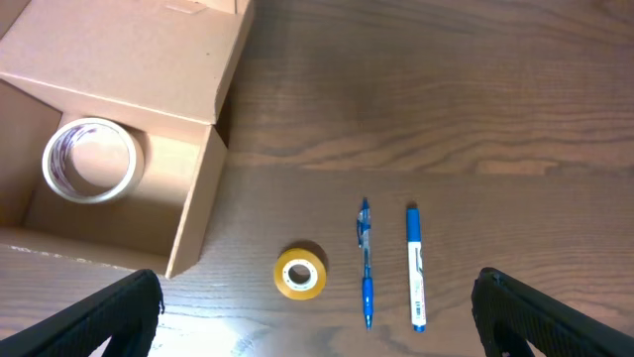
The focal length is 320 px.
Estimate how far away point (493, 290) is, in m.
0.085
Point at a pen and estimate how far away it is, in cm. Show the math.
Position in the image: (414, 238)
Edge pixels: (412, 208), (419, 331)
Apparent span = √((419 - 412)² + (331 - 208)²) = 123 px
True span ≈ 13.9 cm
Depth = focal length · true span / apparent span = 320 · 13.9 / 123 = 36.2 cm
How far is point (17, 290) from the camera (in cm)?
33.0
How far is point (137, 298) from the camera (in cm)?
8.4
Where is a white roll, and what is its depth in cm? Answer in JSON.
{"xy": [84, 127], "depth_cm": 33.8}
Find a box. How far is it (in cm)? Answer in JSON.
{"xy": [124, 60], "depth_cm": 28.5}
